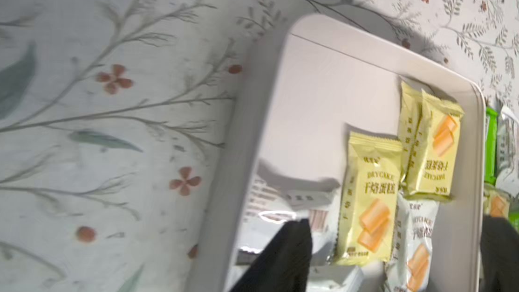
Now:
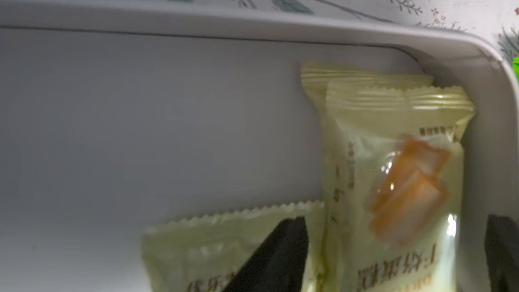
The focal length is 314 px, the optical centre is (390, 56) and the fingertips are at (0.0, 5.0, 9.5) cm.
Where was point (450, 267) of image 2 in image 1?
[451, 176]
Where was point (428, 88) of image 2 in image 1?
[449, 101]
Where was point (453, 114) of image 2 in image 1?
[458, 112]
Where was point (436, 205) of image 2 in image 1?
[451, 144]
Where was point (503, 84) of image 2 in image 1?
[479, 104]
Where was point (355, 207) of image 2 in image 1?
[428, 135]
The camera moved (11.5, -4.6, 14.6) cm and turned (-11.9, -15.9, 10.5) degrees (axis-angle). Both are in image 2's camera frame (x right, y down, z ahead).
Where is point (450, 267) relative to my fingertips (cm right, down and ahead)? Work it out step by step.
Same point in image 1: (451, 176)
Lens distortion: small
Without the rotation = (451, 176) rotated by (11.9, 15.9, -10.5) degrees = (560, 93)
Parallax in y = 93 − 267 = -174 px
Pixels from centre = 93 − 56 = 37 px
Depth = (focal length × move down − pixels from centre × move ahead) / parallax = (314 × (-4.6) − 37 × 14.6) / (-174) = (-1444.4 − 540.2) / (-174) = -1984.6 / (-174) = 11.4 cm
Right of the camera ≈ 2.2 cm
Down from the camera ≈ 7.2 cm
From the fingertips = (right, down, depth) − fingertips = (2.2, 7.2, 11.4) − (0.0, 5.0, 9.5) = (2.2, 2.2, 1.9) cm
Would closing now pinch that exact spot? no
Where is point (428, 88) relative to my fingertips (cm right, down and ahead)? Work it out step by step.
Same point in image 1: (449, 101)
Lens distortion: small
Without the rotation = (449, 101) rotated by (11.9, 15.9, -10.5) degrees = (548, 15)
Parallax in x = 548 − 428 = 120 px
Pixels from centre = 548 − 390 = 158 px
Depth = (focal length × move right − pixels from centre × move ahead) / parallax = (314 × 11.5 − 158 × 14.6) / 120 = (3611 − 2306.8) / 120 = 1304.2 / 120 = 10.9 cm
Right of the camera = (x − centre x) × depth / focal length = (428 − 390) × 10.9 / 314 = 1.3 cm
Down from the camera = (y − centre y) × depth / focal length = (88 − 56) × 10.9 / 314 = 1.1 cm
From the fingertips = (right, down, depth) − fingertips = (1.3, 1.1, 10.9) − (0.0, 5.0, 9.5) = (1.3, -3.9, 1.4) cm
Would closing now pinch that exact spot? no
